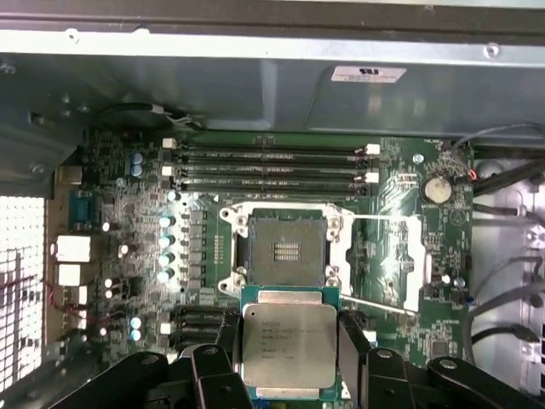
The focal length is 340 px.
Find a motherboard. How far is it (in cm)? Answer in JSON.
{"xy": [203, 215], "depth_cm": 25.8}
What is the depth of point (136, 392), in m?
0.090
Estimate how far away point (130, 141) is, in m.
0.262
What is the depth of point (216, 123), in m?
0.249
